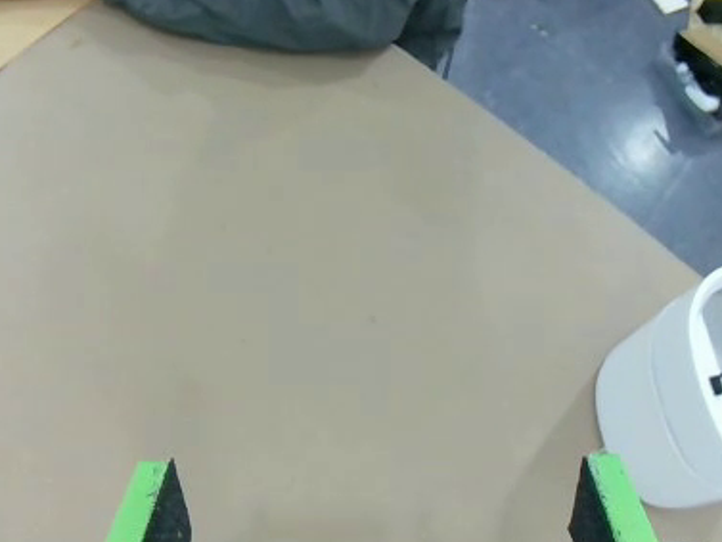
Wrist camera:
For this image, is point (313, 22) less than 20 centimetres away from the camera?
no

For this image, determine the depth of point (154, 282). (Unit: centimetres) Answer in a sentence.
The distance from the camera to point (154, 282) is 47.4 centimetres.

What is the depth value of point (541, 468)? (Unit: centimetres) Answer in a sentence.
Point (541, 468) is at a depth of 44.5 centimetres.

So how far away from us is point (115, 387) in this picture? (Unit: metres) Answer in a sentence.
From the viewpoint of this photo, point (115, 387) is 0.441 metres away.

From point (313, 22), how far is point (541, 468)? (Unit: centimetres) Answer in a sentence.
Taking depth into account, point (313, 22) and point (541, 468) are 37.0 centimetres apart.

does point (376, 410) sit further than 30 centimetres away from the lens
yes

